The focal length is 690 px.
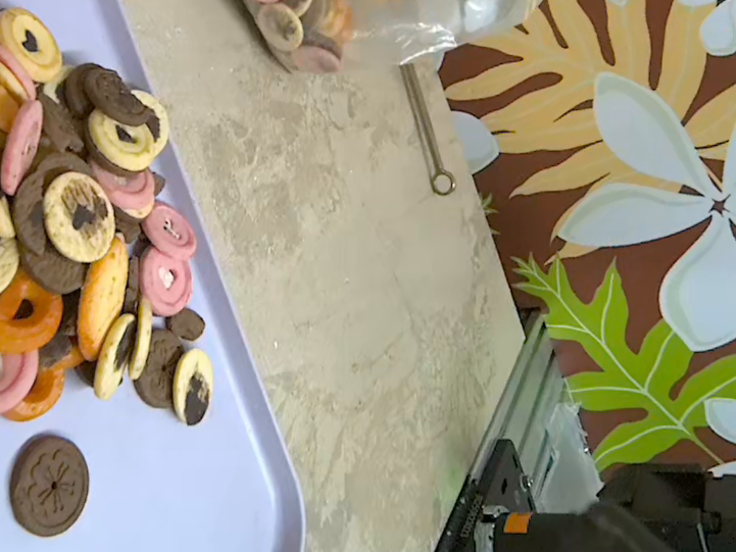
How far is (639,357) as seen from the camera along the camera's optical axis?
2.554 ft

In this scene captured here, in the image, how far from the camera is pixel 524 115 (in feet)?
2.41

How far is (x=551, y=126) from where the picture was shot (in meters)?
0.73

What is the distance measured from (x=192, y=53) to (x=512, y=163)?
471 mm

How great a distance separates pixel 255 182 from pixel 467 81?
41.9cm

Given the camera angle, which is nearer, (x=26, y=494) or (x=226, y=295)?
(x=26, y=494)

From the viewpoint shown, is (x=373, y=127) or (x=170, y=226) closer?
(x=170, y=226)

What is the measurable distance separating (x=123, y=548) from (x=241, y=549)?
0.07 m

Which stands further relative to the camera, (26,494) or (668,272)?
(668,272)

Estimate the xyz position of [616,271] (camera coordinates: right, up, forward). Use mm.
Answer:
(237, 12, 756)

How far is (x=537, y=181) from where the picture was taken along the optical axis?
0.75 meters

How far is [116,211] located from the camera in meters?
0.26

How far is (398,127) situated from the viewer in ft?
1.88

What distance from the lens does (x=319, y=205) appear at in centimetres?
44.4

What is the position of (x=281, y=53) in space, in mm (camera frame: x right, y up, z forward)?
(-55, 130, 411)

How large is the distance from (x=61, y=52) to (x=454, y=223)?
0.43 meters

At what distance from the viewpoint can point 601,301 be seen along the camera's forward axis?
773 millimetres

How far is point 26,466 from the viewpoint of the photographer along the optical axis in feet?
0.75

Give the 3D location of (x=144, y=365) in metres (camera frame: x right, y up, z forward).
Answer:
(-0.088, -0.032, 0.264)

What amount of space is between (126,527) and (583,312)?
60.4 centimetres

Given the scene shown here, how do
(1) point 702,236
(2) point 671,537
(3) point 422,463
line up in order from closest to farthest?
(2) point 671,537
(3) point 422,463
(1) point 702,236

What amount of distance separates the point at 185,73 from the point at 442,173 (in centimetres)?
31.0

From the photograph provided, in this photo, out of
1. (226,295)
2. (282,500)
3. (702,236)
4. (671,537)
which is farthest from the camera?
(702,236)
